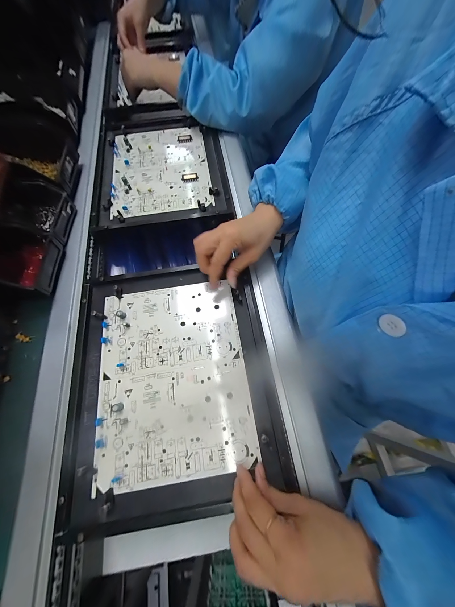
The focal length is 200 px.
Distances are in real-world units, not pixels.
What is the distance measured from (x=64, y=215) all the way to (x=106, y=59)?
0.589 m

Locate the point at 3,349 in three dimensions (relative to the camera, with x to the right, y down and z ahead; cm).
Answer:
(-33.3, 6.8, 30.1)

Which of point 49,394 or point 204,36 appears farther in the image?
point 204,36

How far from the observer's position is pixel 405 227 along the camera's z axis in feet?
0.506

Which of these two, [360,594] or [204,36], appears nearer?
[360,594]

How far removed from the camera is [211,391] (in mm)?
282

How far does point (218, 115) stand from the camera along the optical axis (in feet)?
1.487

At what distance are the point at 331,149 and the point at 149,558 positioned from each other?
0.572m

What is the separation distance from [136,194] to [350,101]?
0.393m

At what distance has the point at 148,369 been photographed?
0.964ft

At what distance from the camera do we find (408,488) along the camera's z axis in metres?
0.219

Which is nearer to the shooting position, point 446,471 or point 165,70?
point 446,471

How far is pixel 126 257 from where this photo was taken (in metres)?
0.463

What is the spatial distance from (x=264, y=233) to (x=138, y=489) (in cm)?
36.0

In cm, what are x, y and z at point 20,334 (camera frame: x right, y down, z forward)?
(-31.7, 4.7, 31.1)

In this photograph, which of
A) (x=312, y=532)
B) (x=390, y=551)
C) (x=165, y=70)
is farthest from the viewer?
(x=165, y=70)

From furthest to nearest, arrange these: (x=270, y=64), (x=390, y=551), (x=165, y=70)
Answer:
(x=165, y=70) > (x=270, y=64) > (x=390, y=551)

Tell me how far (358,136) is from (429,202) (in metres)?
0.083

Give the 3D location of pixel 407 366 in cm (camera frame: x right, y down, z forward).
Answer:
(14.8, 5.2, 16.7)

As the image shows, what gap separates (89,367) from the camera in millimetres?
296

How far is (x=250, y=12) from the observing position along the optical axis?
44.9 cm

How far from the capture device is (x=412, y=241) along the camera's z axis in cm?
15.2

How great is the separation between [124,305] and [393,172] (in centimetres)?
35.5
